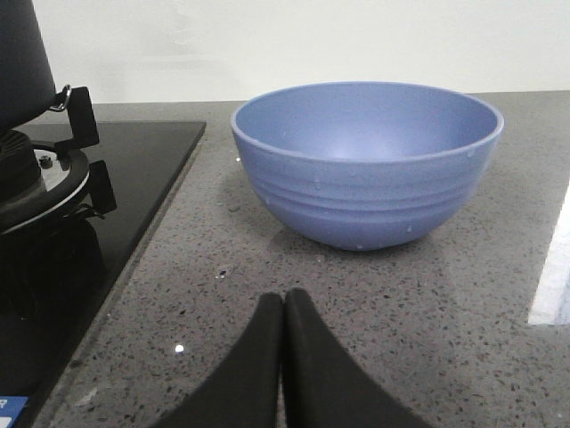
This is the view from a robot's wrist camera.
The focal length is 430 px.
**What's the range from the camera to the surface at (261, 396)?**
2.7 inches

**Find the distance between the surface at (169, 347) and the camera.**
7.7 inches

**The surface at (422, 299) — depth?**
8.5 inches

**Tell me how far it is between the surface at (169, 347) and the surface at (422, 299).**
4.8 inches

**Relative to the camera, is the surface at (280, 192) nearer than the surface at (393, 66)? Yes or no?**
Yes

